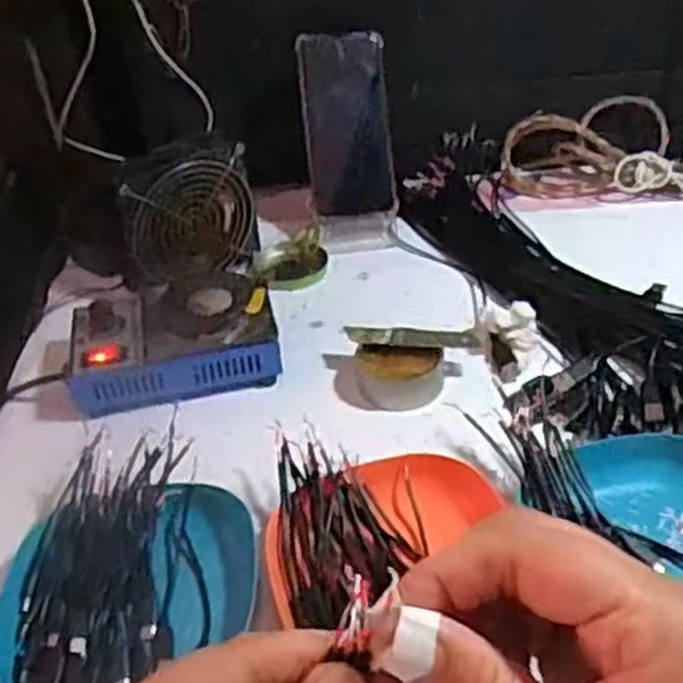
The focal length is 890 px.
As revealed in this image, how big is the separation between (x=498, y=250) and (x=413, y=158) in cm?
14.5

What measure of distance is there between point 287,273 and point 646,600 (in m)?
0.600

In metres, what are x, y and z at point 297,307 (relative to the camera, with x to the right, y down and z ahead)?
(-0.037, -0.028, 0.742)

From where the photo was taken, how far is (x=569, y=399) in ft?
1.987

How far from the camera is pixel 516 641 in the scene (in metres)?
0.260

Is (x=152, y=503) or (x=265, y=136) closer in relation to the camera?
(x=152, y=503)

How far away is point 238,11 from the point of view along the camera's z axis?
80.6 cm

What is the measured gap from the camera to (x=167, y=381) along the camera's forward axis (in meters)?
0.634

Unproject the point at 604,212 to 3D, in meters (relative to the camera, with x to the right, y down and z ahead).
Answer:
(0.244, -0.120, 0.809)

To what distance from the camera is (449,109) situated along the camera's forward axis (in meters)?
0.857

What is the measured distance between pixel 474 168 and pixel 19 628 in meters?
0.585

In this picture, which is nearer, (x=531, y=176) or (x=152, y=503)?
(x=152, y=503)

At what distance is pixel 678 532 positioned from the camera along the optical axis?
1.680 ft

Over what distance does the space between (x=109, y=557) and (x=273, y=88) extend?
1.602 feet

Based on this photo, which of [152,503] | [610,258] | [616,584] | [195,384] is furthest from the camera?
[610,258]

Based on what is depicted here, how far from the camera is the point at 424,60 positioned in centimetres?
83.7

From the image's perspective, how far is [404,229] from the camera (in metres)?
0.812

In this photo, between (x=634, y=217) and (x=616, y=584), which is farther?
(x=634, y=217)

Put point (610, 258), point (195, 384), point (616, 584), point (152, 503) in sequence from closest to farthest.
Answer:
point (616, 584)
point (152, 503)
point (195, 384)
point (610, 258)

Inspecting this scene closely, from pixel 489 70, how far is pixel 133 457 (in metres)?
0.515

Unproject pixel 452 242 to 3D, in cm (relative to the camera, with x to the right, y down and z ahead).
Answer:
(10.1, -9.0, 80.1)

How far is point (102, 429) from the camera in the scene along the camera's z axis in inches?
22.53

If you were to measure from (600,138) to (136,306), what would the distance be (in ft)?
1.528
